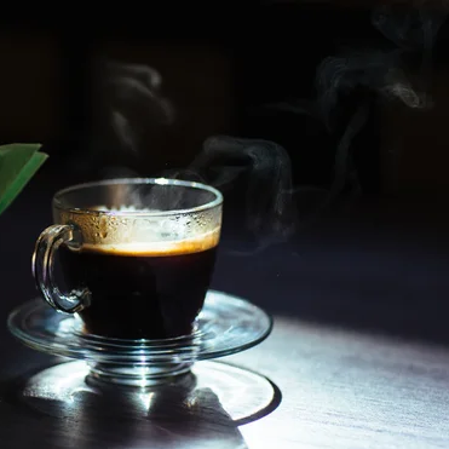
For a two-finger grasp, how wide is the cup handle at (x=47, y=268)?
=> 29 millimeters or so.
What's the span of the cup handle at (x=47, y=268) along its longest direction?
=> I'd say 44 millimeters.
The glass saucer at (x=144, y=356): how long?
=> It comes to about 132 millimeters.
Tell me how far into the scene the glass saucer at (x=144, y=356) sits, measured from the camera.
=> Somewhere near 748 millimeters.
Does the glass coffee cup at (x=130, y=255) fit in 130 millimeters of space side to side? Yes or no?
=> yes
